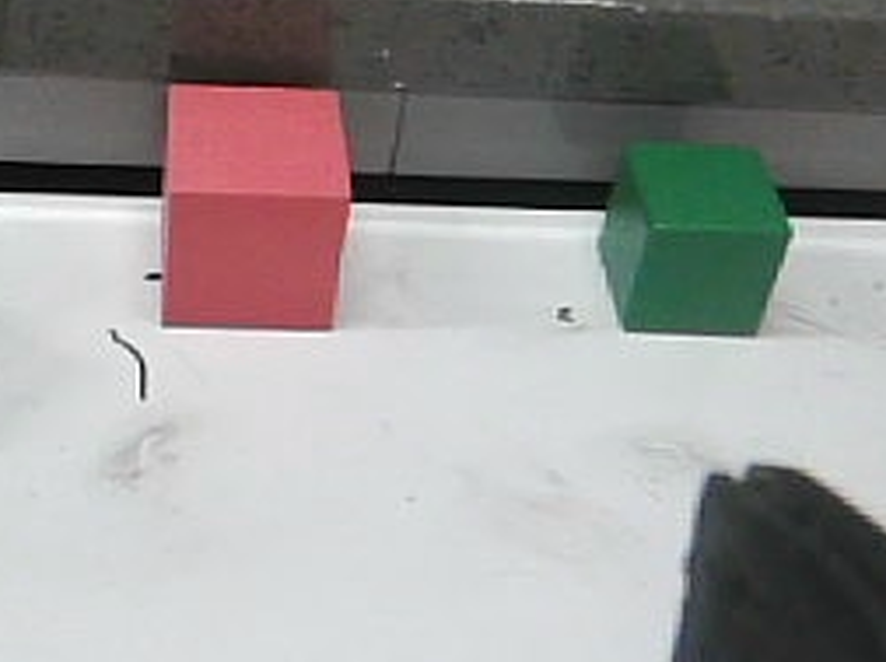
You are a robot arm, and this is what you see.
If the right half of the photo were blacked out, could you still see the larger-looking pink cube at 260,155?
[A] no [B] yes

B

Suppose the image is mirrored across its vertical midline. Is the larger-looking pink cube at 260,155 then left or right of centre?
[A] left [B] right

B

